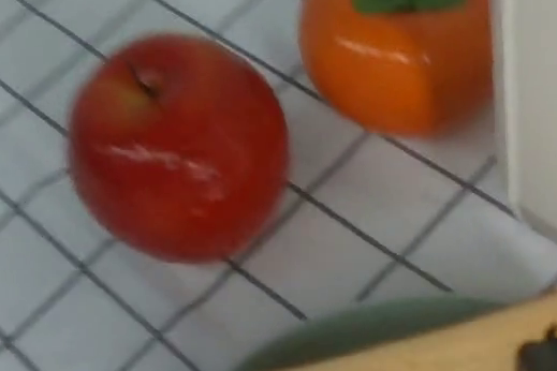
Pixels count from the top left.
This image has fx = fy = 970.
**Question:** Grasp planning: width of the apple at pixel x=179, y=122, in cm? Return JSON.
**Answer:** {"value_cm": 8.3}

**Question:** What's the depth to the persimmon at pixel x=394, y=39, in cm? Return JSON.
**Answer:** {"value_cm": 34.9}

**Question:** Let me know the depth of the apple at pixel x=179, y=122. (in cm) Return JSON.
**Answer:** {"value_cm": 33.5}

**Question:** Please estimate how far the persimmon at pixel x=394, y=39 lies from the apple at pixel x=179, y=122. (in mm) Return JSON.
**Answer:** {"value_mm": 83}

